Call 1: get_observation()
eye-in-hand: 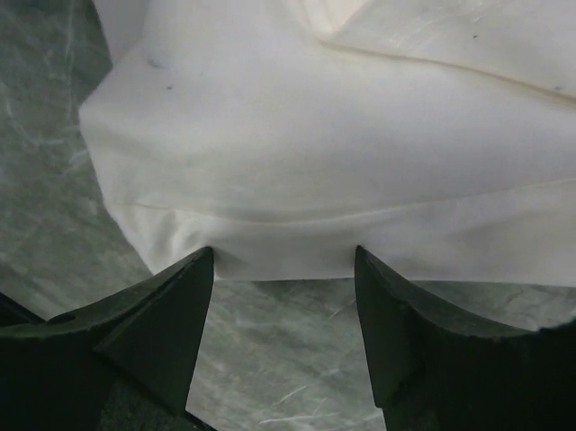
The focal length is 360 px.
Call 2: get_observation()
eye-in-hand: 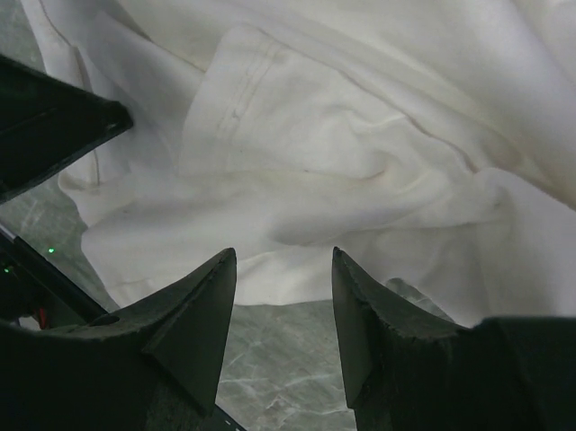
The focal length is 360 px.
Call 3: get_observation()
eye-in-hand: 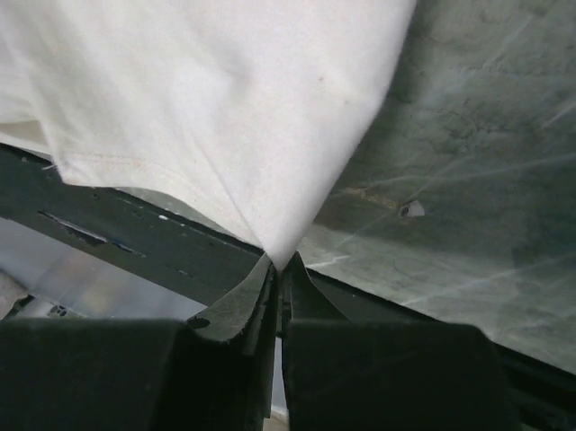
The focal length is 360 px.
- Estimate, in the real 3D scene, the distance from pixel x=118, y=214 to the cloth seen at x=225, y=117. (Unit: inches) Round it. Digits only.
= 6
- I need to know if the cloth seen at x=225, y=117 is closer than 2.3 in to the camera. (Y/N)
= N
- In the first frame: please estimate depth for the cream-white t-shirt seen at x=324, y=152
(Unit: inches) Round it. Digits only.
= 5
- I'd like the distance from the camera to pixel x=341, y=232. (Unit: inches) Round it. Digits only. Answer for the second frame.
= 6
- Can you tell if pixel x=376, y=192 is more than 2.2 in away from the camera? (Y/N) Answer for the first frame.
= Y
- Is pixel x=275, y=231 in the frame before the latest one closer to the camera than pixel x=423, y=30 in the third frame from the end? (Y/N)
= N
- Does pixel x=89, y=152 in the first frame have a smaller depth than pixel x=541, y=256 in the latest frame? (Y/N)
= N
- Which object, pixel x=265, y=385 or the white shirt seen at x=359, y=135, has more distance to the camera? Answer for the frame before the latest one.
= pixel x=265, y=385
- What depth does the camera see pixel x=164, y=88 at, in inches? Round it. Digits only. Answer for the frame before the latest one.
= 7
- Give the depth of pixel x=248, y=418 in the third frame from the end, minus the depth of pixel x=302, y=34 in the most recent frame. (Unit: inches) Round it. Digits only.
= 5
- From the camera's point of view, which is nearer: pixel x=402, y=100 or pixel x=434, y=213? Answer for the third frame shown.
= pixel x=402, y=100
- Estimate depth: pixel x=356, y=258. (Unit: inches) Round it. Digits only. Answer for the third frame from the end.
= 6
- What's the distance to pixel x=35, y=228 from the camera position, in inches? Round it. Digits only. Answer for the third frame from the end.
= 8
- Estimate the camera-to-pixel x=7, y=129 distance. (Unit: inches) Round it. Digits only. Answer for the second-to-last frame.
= 6
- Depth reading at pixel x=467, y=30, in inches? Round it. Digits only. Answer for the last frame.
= 3
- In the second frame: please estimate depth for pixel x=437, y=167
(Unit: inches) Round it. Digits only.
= 5
